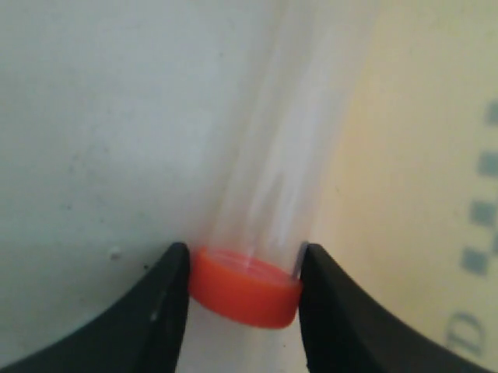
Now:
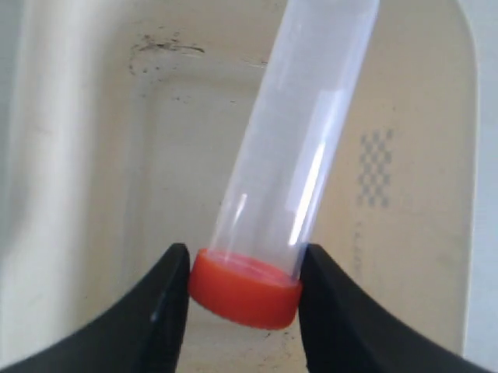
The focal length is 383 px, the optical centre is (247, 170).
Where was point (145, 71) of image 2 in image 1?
out of view
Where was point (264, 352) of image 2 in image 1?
out of view
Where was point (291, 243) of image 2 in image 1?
moved
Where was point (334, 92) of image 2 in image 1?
moved
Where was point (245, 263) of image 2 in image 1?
moved
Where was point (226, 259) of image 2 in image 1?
moved
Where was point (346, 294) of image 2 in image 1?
on the gripper
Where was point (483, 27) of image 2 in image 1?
out of view
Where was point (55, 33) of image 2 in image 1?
out of view
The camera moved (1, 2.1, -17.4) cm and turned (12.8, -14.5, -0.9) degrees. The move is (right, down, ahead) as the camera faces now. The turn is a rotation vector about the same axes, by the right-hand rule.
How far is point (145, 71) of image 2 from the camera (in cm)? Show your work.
Same point in image 1: out of view, so can't triangulate
Depth ~ 26.6 cm
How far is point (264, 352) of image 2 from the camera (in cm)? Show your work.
Same point in image 1: out of view, so can't triangulate
Depth ~ 27.7 cm
